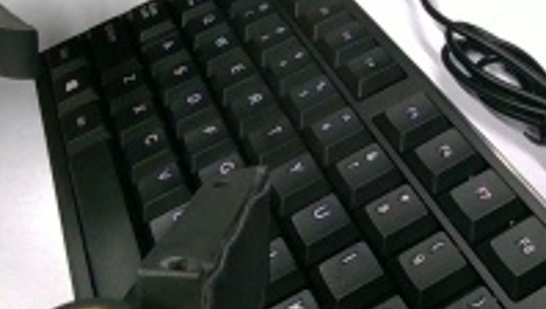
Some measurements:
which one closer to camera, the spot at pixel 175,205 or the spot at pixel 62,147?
The spot at pixel 175,205.
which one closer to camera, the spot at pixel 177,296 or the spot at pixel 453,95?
The spot at pixel 177,296.
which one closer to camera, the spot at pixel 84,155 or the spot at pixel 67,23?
The spot at pixel 84,155.
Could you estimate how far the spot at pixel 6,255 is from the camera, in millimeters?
Roughly 223 millimetres.
